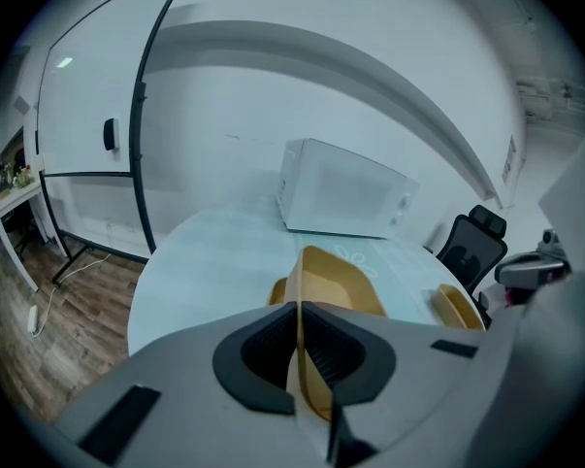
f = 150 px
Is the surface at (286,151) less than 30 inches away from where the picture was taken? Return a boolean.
true

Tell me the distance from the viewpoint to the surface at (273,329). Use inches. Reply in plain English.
Its depth is about 3.0 inches.

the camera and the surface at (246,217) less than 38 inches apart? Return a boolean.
true

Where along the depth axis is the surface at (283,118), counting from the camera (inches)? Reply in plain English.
It's roughly 22.5 inches from the lens.

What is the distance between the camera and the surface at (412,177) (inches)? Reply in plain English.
Roughly 30.4 inches.

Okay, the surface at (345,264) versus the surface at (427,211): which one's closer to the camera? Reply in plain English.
the surface at (345,264)

